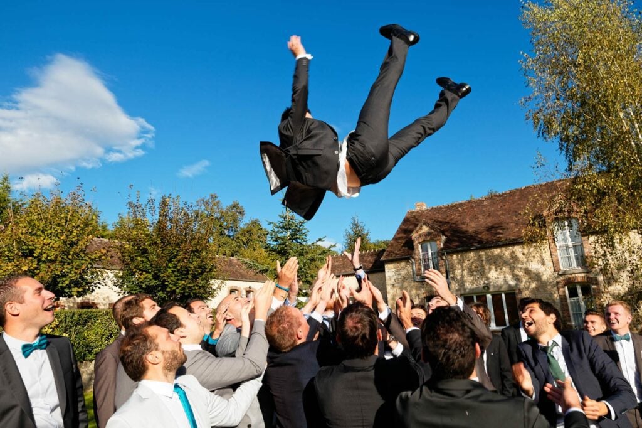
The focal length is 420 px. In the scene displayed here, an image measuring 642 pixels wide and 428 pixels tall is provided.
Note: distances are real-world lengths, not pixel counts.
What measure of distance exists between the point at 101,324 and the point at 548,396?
45.9ft

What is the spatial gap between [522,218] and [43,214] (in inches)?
826

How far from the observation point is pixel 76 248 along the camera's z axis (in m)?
16.2

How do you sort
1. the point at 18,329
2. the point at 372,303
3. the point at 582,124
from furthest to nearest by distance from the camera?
1. the point at 582,124
2. the point at 372,303
3. the point at 18,329

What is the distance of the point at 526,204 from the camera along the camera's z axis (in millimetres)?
22250

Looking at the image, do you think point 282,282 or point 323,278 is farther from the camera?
point 323,278

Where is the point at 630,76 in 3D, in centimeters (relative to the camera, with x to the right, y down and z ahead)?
(866, -385, 1189)

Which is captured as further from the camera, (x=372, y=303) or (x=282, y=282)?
(x=372, y=303)

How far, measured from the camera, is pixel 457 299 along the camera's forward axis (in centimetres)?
335

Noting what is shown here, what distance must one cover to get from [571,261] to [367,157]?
19.1 meters

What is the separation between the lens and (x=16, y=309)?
322 centimetres

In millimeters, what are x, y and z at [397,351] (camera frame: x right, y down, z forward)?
(635, 1147, 3541)

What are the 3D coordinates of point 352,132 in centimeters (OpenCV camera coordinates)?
(25, -65, 340)

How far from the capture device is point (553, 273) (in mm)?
18922

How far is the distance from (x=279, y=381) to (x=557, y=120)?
1389 centimetres

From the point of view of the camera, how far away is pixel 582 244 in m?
18.6

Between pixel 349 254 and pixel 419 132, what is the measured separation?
1.66 m

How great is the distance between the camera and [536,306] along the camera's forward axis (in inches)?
144

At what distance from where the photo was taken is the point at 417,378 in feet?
8.84

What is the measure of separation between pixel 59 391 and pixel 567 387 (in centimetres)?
352

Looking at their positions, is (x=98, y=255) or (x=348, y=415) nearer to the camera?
(x=348, y=415)

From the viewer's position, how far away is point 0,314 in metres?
3.22

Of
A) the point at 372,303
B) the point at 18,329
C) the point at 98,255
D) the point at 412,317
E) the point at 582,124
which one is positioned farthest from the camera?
the point at 98,255
